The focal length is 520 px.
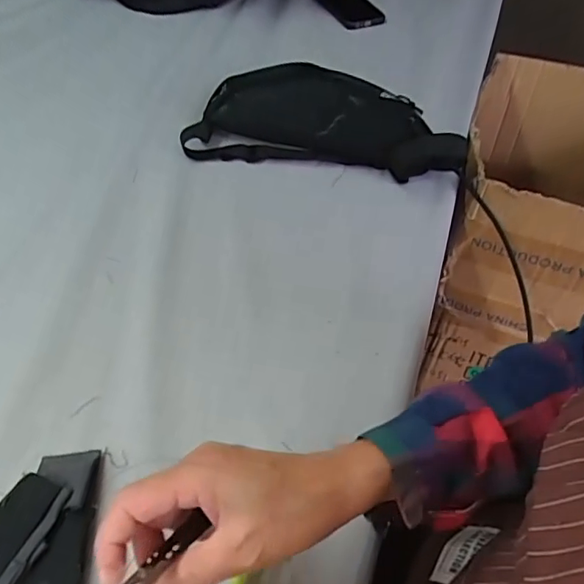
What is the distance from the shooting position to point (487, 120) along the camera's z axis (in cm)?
107.2

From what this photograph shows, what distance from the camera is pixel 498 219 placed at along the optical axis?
60.9 cm

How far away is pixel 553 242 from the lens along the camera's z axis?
0.598 metres

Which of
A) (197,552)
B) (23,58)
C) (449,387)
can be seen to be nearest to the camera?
(197,552)

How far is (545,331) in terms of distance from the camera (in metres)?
0.688

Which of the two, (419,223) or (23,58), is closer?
(419,223)

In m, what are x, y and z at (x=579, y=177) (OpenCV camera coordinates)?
(0.541, -0.215, 0.983)

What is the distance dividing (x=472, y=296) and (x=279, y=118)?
34.1cm

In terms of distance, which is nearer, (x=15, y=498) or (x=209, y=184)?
(x=15, y=498)

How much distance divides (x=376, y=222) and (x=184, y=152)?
247 mm

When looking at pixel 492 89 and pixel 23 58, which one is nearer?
pixel 23 58

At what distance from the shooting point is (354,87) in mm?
628

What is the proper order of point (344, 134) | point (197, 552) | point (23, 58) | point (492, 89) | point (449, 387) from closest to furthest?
point (197, 552) → point (449, 387) → point (344, 134) → point (23, 58) → point (492, 89)

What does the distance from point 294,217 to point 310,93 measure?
143 mm

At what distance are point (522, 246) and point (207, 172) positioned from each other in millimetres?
386

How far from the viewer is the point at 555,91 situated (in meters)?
0.922

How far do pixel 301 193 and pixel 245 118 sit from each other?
127 mm

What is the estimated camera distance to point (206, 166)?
0.628 metres

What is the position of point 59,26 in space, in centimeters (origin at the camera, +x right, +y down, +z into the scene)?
(-29.3, -33.4, 65.8)

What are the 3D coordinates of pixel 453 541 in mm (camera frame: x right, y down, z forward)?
(124, 192, 402)

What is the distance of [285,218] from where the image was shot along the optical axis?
1.972 ft

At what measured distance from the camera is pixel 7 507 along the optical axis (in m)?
0.364

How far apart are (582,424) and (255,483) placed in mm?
165
